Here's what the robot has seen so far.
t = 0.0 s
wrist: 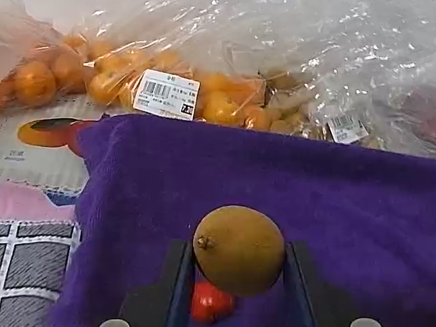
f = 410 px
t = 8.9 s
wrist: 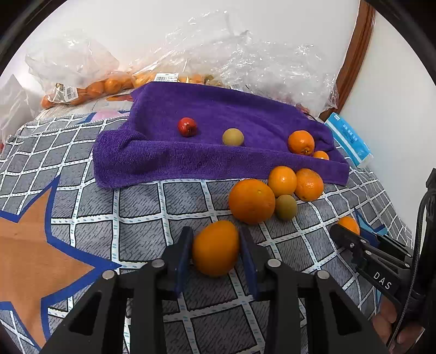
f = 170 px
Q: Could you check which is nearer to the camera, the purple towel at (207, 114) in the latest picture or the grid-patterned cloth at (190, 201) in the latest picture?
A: the grid-patterned cloth
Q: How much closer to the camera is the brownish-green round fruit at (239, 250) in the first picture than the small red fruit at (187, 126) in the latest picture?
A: 0.08 metres
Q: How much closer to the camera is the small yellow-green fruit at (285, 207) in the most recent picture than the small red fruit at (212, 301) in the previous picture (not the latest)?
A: 0.05 metres
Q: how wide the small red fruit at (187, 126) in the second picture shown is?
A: 0.02 metres
